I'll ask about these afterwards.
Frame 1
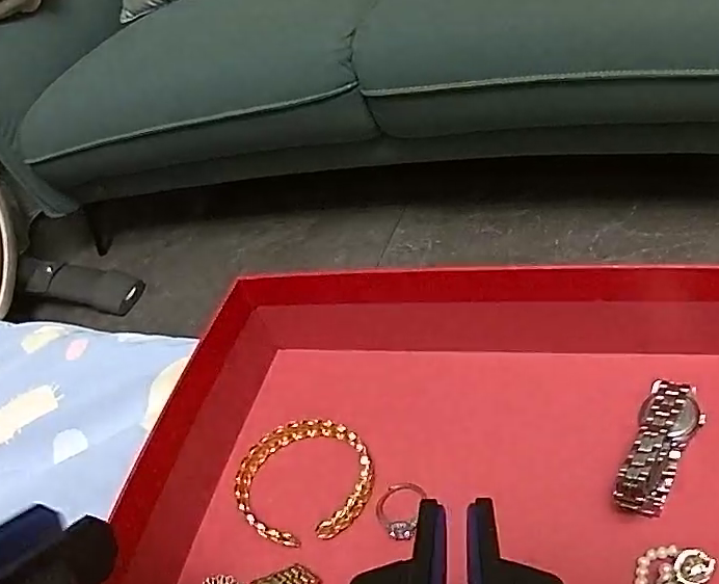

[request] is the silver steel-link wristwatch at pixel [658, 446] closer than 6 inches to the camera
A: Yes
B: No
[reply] B
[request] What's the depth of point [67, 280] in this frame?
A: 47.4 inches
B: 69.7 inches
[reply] A
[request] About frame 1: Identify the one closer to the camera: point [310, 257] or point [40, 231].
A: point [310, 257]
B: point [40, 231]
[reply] A
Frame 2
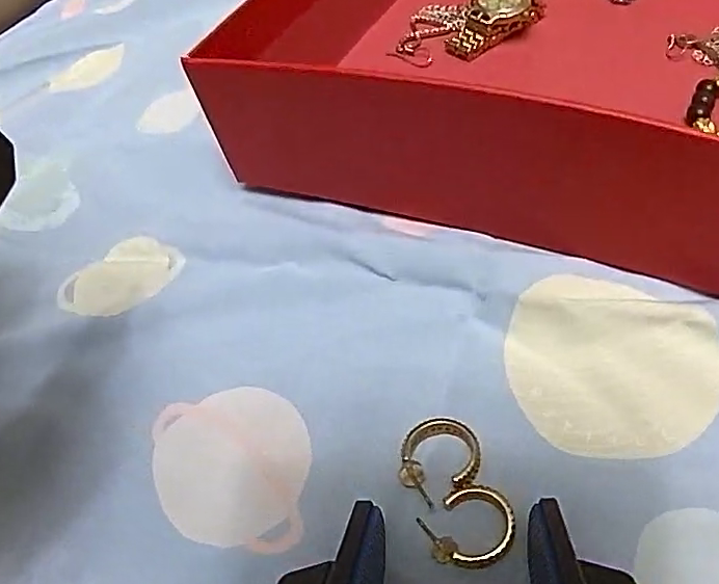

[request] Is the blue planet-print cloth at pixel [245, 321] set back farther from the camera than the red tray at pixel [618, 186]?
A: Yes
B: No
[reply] A
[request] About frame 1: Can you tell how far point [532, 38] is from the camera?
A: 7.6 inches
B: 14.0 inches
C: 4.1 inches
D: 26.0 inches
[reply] D
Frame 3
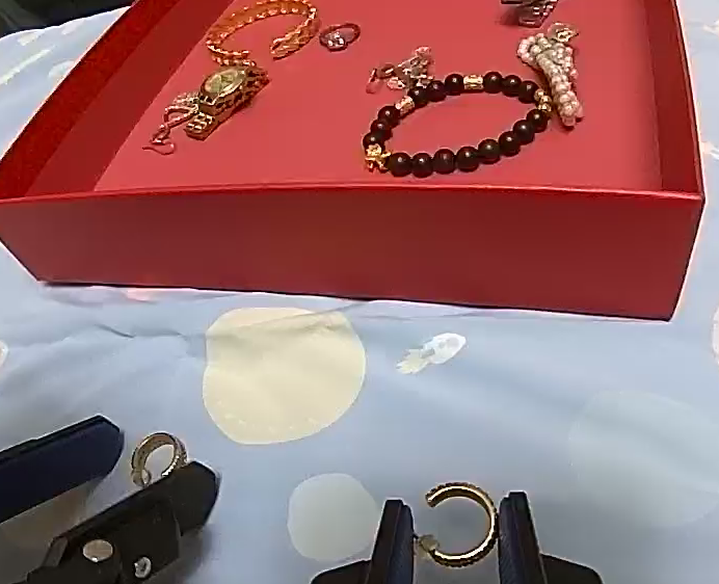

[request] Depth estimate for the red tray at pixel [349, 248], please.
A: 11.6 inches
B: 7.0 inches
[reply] B
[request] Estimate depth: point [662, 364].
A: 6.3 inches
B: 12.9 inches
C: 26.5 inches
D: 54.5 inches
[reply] A
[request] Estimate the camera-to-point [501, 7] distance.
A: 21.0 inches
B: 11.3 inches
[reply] B
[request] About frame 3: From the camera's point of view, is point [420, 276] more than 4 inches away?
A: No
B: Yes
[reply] B
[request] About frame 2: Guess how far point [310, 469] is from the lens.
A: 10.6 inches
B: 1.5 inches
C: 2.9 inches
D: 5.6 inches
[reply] D
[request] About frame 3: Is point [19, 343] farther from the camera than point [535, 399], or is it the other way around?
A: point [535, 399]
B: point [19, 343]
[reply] B
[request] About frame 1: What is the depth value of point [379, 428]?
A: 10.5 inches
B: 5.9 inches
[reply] A
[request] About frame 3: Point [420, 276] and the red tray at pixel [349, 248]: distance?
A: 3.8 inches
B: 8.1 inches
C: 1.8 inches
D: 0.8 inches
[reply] D
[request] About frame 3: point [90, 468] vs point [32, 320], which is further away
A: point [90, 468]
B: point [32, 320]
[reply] B
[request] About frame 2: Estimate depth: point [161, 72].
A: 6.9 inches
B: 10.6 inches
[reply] B
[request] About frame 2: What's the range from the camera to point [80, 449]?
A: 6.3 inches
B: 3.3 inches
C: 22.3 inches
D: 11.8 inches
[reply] A
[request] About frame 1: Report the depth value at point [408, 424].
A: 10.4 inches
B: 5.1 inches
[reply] A
